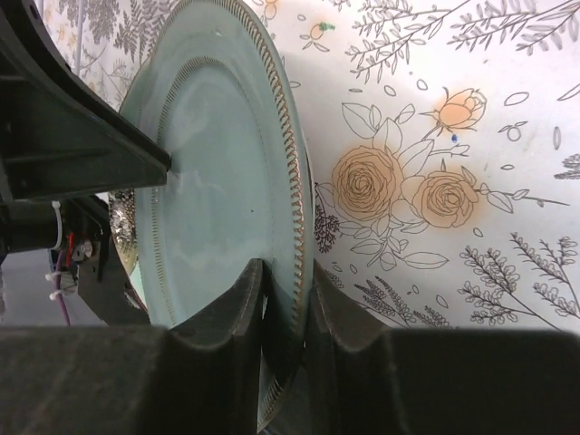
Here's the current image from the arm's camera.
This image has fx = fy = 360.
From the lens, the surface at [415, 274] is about 0.175 m away.
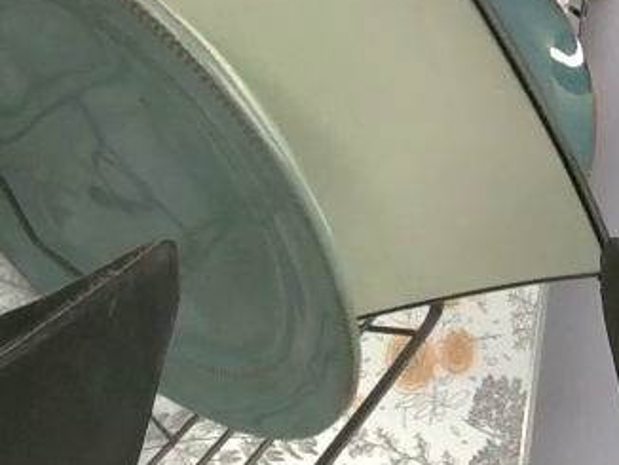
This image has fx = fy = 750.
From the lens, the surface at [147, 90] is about 0.217 m away.
